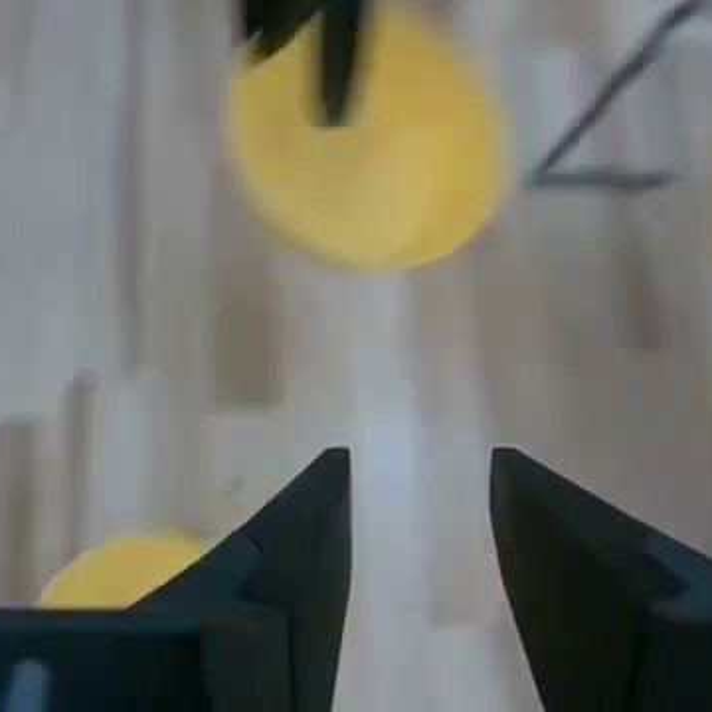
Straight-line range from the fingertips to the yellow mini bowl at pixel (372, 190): 17.3 cm.
